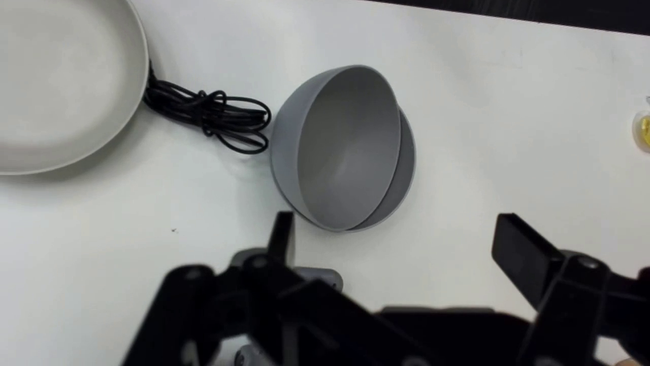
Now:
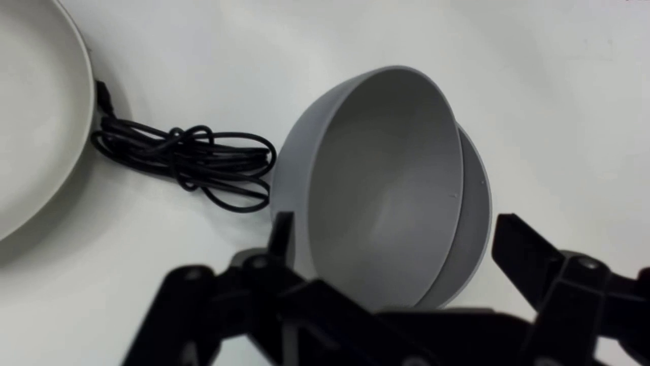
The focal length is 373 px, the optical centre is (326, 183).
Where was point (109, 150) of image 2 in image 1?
[150, 101]
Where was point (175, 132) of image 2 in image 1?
[201, 94]
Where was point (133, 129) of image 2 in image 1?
[172, 88]
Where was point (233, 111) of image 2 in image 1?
[240, 81]
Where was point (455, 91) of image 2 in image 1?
[404, 81]
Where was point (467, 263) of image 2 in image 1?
[395, 200]
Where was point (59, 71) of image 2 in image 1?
[115, 40]
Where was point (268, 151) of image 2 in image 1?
[265, 113]
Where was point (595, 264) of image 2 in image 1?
on the gripper
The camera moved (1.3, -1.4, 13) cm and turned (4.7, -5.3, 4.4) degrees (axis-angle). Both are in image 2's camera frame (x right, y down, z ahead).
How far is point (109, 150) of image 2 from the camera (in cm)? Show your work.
Same point in image 1: (150, 101)
Lens distortion: small
Without the rotation = (150, 101) rotated by (-4.7, 5.3, -4.4) degrees = (188, 147)
Shift in x = 188 - 109 = 79 px
Pixels from centre = 188 - 326 = -138 px
Depth = (focal length * move right - pixels from centre * move ahead) / shift = (373 * 1.3 - (-138) * 13) / 79 = (484.9 - (-1794)) / 79 = 2278.9 / 79 = 28.8 cm
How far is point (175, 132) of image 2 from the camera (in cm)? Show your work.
Same point in image 1: (201, 94)
Lens distortion: small
Without the rotation = (201, 94) rotated by (-4.7, 5.3, -4.4) degrees = (235, 136)
Shift in x = 235 - 175 = 60 px
Pixels from centre = 235 - 326 = -91 px
Depth = (focal length * move right - pixels from centre * move ahead) / shift = (373 * 1.3 - (-91) * 13) / 60 = (484.9 - (-1183)) / 60 = 1667.9 / 60 = 27.8 cm
